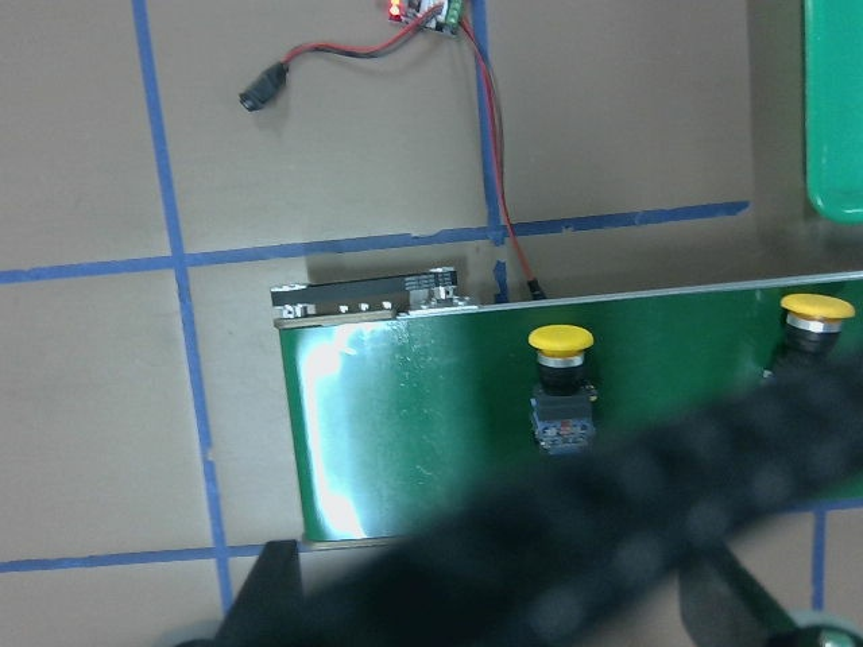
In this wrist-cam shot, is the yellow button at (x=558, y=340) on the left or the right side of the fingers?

Right

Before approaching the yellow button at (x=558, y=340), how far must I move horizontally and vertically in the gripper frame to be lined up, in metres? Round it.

0.06 m to the right, 0.02 m up

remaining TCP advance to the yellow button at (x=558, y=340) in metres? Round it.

0.23 m

